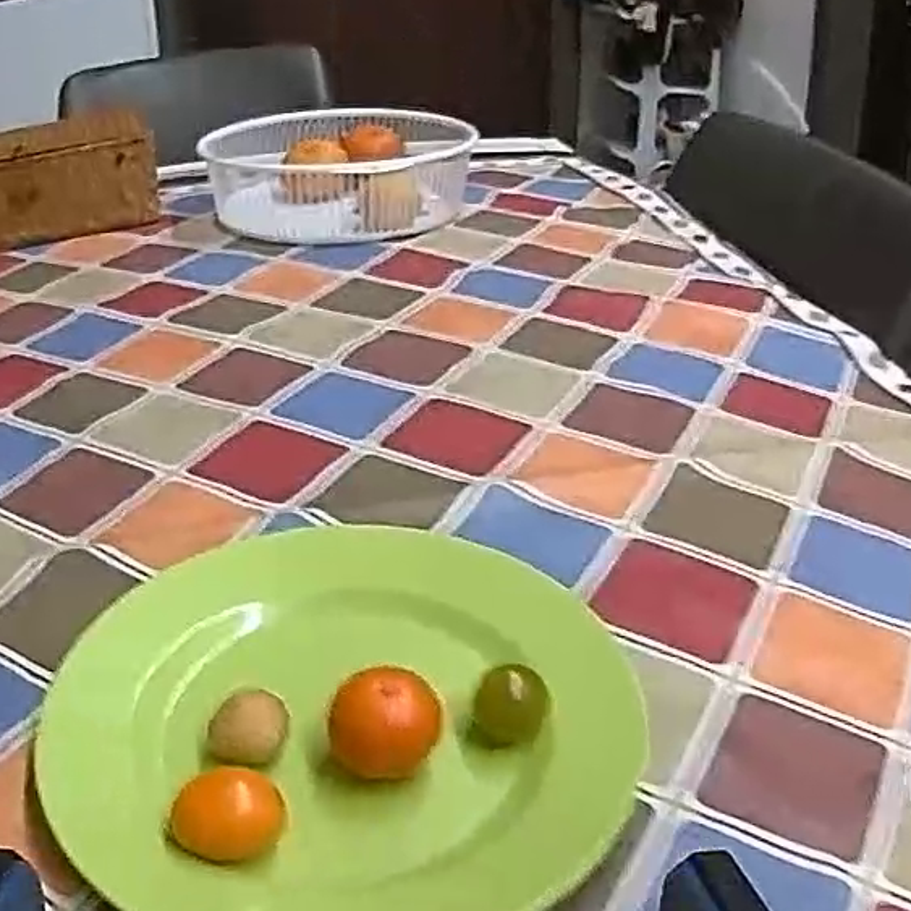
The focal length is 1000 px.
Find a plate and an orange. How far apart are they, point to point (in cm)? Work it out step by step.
Plate: at (376, 872), depth ≈ 31.8 cm
Orange: at (384, 719), depth ≈ 33.4 cm
Difference across the image ≈ 4.9 cm
Depth difference = 33.4 - 31.8 = 1.6 cm
Straight-line distance = √(difference across the image² + depth difference²) = √(4.9² + 1.6²) = 5.2 cm
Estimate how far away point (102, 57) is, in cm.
167.7
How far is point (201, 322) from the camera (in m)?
0.70
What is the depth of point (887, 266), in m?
0.64
